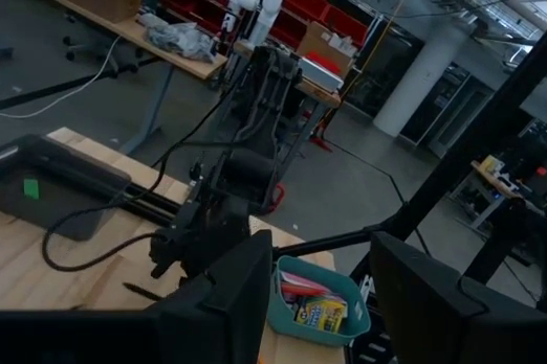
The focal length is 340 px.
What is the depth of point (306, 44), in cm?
280.4
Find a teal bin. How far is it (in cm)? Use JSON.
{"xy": [338, 282], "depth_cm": 75.3}
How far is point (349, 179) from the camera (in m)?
4.135
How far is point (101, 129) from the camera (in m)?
2.430
